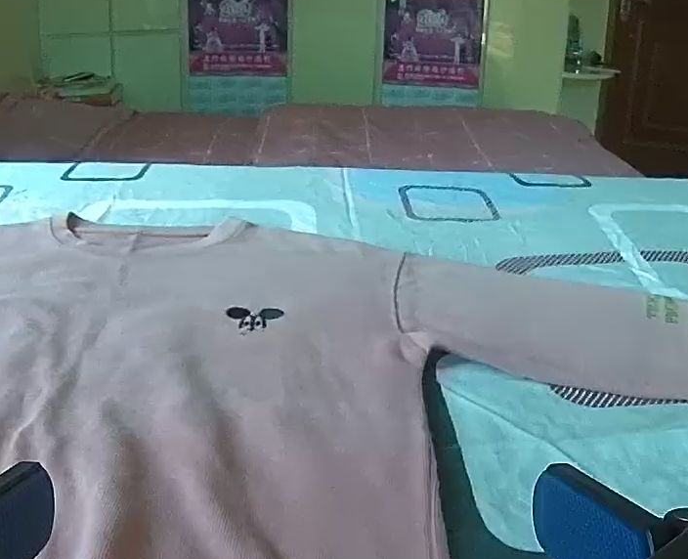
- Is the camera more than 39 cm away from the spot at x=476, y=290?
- yes
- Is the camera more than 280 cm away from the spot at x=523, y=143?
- no
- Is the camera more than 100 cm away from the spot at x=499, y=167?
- yes
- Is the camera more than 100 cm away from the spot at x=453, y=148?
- yes
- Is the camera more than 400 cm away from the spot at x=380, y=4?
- no
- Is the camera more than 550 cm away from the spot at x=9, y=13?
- no
